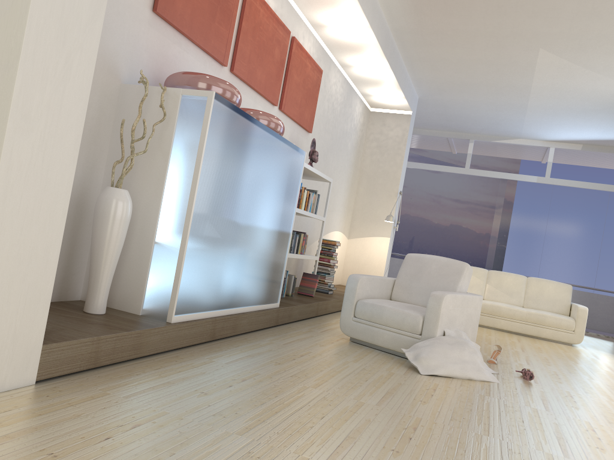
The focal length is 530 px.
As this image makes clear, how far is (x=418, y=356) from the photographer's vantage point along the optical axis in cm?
385

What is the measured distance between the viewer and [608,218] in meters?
10.1

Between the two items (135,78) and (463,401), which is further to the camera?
(135,78)

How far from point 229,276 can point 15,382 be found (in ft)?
5.79

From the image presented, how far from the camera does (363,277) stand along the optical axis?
4608 millimetres

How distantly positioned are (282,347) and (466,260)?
46.7 ft

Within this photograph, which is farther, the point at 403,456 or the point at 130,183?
the point at 130,183

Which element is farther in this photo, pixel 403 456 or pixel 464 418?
pixel 464 418

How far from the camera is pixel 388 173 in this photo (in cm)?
892

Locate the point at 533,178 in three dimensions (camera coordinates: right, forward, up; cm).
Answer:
(450, 1058, 102)

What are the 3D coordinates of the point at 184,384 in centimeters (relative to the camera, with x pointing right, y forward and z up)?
(-58, 255, -74)

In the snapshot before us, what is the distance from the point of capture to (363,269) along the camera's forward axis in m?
8.94

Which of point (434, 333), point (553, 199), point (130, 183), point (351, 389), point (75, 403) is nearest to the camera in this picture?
point (75, 403)

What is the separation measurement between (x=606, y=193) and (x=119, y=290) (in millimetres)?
9799

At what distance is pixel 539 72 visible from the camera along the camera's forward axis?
717 cm

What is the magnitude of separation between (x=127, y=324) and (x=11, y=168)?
1.21 m

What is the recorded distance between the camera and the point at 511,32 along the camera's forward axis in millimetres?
6148

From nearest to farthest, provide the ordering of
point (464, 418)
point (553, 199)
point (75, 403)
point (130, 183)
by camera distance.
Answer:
point (75, 403)
point (464, 418)
point (130, 183)
point (553, 199)

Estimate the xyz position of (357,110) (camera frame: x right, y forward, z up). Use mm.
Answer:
(787, 8357, 1880)

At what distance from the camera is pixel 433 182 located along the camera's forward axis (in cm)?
1649

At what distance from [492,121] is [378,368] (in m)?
7.50

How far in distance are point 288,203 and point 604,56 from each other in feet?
14.9

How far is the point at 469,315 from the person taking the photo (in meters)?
4.49
